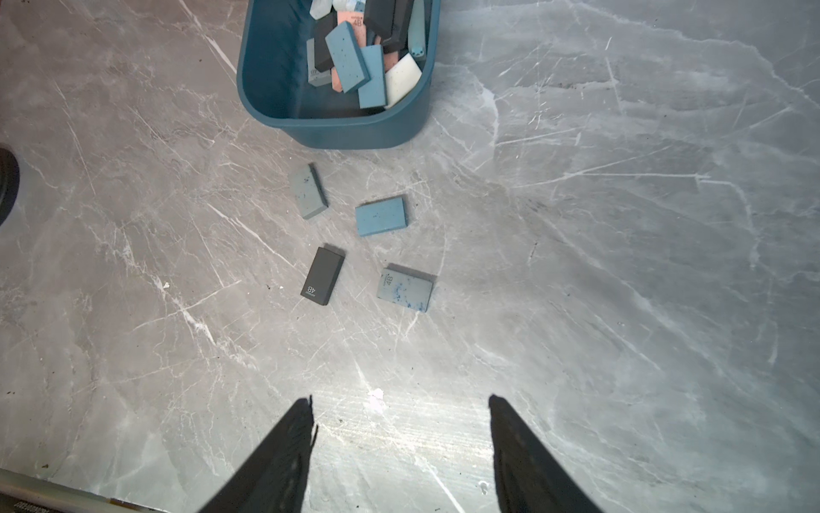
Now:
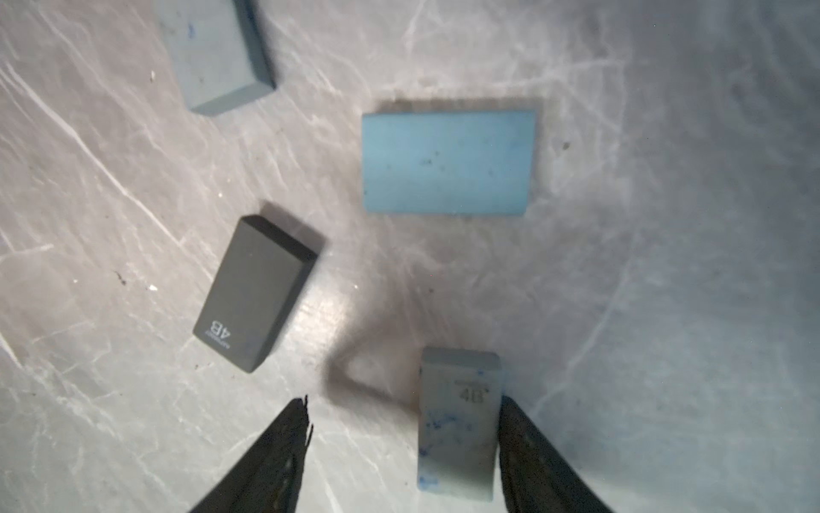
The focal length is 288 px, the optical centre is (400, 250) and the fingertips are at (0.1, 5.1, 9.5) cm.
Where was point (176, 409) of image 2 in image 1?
[287, 344]
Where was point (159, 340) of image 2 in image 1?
[282, 310]
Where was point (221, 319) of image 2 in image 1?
[311, 285]
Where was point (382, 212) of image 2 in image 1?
[364, 235]
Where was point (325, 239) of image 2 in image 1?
[346, 251]
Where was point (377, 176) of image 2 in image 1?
[361, 223]
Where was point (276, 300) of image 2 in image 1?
[331, 272]
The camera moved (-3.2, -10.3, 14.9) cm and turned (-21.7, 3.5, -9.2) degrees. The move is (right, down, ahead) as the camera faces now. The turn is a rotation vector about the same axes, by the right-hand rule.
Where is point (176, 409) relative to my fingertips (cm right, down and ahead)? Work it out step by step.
In image 1: (287, 344)
Lens distortion: small
Corrected for the turn = (287, 344) rotated by (21.7, -3.5, 9.2) degrees = (266, 213)
Disparity in y = 213 - 409 = -196 px
Pixels from centre = 213 - 250 = -37 px
Depth = (focal length × move down - pixels from centre × move ahead) / disparity = (288 × (-10.3) - (-37) × 14.9) / (-196) = (-2966.4 - (-551.3)) / (-196) = -2415.1 / (-196) = 12.3 cm
Right of the camera ≈ -9.6 cm
Down from the camera ≈ 6.4 cm
From the fingertips = (right, down, depth) - fingertips = (-9.6, 6.4, 12.3) - (0.1, 5.1, 9.5) = (-9.7, 1.3, 2.8) cm
Would closing now pinch that exact spot? no
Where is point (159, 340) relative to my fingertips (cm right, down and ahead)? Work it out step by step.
In image 1: (282, 310)
Lens distortion: small
Corrected for the turn = (282, 310) rotated by (21.7, -3.5, 9.2) degrees = (261, 178)
Disparity in y = 178 - 340 = -162 px
Pixels from centre = 178 - 250 = -72 px
Depth = (focal length × move down - pixels from centre × move ahead) / disparity = (288 × (-10.3) - (-72) × 14.9) / (-162) = (-2966.4 - (-1072.8)) / (-162) = -1893.6 / (-162) = 11.7 cm
Right of the camera ≈ -9.8 cm
Down from the camera ≈ 3.4 cm
From the fingertips = (right, down, depth) - fingertips = (-9.8, 3.4, 11.7) - (0.1, 5.1, 9.5) = (-9.9, -1.7, 2.2) cm
Would closing now pinch that exact spot? no
